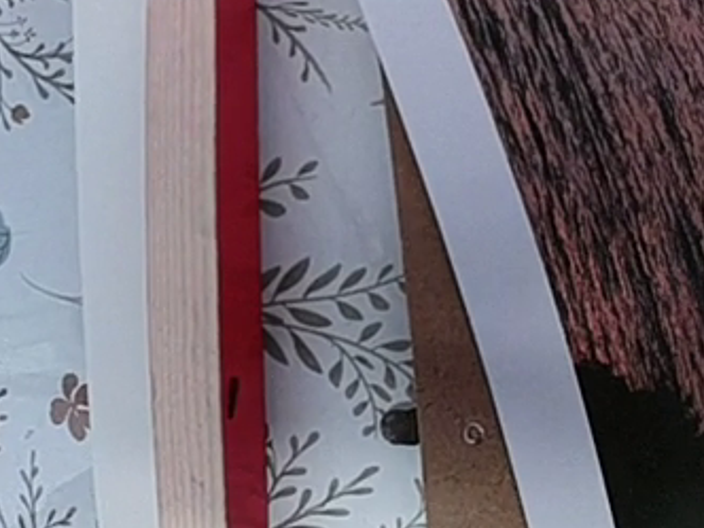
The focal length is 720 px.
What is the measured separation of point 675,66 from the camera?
12.2 centimetres

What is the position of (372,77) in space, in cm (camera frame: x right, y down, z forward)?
(0.4, -3.8, 14.4)

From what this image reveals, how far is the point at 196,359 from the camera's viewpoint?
5.25 inches

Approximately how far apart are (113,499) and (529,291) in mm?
103

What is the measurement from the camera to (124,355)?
5.92 inches

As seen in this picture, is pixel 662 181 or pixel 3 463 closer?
pixel 662 181

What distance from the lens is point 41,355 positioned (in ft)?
0.555

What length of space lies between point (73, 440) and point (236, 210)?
7.5 cm

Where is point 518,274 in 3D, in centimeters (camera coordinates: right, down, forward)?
(3.0, 0.2, 13.0)

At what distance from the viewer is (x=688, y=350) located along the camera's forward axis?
0.122 meters

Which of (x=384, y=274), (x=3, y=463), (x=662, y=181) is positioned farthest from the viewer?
(x=3, y=463)

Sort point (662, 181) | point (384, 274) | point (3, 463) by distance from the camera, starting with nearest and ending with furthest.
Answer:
point (662, 181), point (384, 274), point (3, 463)

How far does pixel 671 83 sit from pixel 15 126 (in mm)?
154

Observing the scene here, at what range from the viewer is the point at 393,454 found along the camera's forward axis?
0.143 meters

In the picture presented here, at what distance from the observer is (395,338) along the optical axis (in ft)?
0.468

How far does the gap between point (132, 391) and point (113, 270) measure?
27 mm

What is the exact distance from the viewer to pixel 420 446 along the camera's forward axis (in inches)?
5.34

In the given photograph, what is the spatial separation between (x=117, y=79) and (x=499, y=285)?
90 mm

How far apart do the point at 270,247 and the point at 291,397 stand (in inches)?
1.25

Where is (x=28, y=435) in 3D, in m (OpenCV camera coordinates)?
(-0.083, 0.045, 0.171)

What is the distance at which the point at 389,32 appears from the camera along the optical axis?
0.446 feet

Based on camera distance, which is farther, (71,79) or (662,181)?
(71,79)

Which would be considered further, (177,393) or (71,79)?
(71,79)
